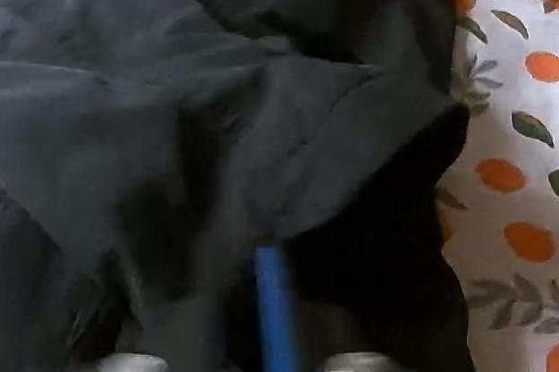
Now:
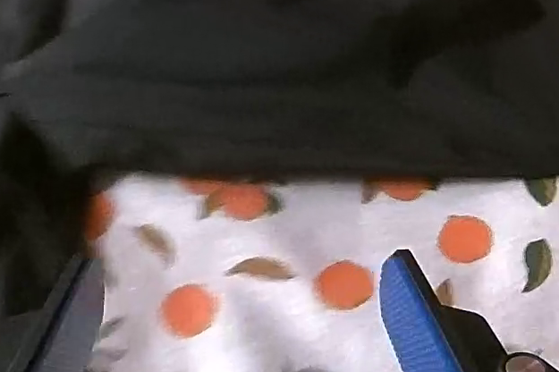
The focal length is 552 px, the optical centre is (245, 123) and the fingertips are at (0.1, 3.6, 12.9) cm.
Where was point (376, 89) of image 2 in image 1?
out of view
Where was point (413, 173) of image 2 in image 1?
out of view
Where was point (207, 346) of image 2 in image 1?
out of view
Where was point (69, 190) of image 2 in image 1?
out of view
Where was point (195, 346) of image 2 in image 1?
[555, 88]
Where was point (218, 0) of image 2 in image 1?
out of view
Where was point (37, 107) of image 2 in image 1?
out of view
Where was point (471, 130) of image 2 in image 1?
out of view
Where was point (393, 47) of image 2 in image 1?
out of view
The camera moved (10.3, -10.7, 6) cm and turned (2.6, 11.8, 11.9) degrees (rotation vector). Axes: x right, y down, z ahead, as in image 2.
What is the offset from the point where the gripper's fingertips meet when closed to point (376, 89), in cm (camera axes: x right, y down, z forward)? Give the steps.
Match in image 1: out of view, so can't triangulate
Depth by eye ≈ 22.3 cm
Right of the camera = (x - centre x) × depth / focal length = (376 - 245) × 22.3 / 552 = 5.3 cm
Down from the camera = (y - centre y) × depth / focal length = (89 - 123) × 22.3 / 552 = -1.4 cm
Offset = (right, down, depth) - fingertips = (5.3, -1.4, 22.3) - (0.1, 3.6, 12.9) = (5.2, -5.0, 9.4) cm
Between the fingers? no
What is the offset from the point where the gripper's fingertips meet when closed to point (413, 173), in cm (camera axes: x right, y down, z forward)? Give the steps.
Match in image 1: out of view, so can't triangulate
Depth by eye ≈ 21.2 cm
Right of the camera ≈ 6.7 cm
Down from the camera ≈ 2.0 cm
Offset = (right, down, depth) - fingertips = (6.7, 2.0, 21.2) - (0.1, 3.6, 12.9) = (6.6, -1.6, 8.3) cm
Between the fingers? no
